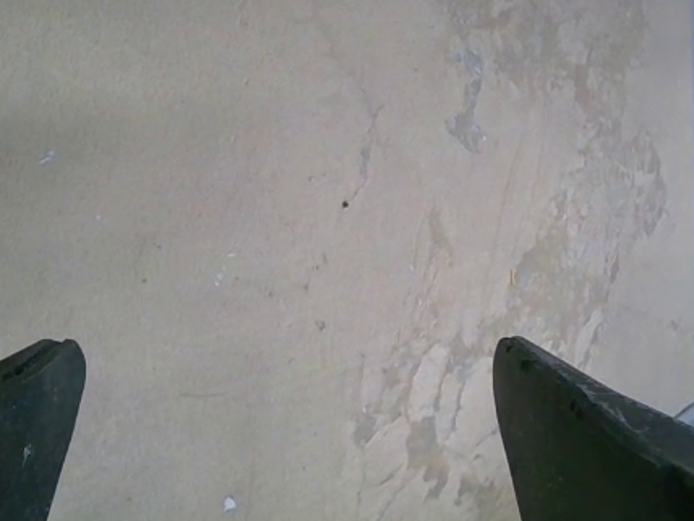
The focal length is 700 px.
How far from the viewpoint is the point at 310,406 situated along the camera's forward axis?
12.29 inches

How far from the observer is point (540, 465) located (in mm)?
120

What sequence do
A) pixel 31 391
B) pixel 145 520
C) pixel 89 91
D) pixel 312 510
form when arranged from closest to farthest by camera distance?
1. pixel 31 391
2. pixel 89 91
3. pixel 145 520
4. pixel 312 510

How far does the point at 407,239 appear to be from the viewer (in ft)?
1.17

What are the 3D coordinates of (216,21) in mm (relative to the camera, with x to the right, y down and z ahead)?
(-51, -93, 268)

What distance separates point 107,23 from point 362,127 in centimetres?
13.1

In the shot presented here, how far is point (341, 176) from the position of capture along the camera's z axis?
0.32m

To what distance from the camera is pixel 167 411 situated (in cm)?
26.0

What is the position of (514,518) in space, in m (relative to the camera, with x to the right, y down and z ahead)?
(0.103, 0.159, 0.441)

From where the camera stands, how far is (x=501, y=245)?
416mm

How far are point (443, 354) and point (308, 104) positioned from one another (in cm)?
15.7

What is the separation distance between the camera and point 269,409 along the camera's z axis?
0.971 feet

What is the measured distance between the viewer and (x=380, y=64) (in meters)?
0.34

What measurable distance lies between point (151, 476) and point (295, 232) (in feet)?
0.37

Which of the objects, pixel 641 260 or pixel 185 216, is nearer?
pixel 185 216

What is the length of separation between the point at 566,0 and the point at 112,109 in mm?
340

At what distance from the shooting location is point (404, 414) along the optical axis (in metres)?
0.36

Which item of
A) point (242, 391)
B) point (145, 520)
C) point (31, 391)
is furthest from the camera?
point (242, 391)

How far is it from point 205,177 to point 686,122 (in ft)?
1.67

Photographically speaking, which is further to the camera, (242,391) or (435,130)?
(435,130)

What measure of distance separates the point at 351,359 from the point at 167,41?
0.16m

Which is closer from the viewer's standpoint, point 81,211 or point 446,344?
point 81,211

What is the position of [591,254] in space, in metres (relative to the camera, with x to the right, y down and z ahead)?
(0.171, -0.005, 0.498)
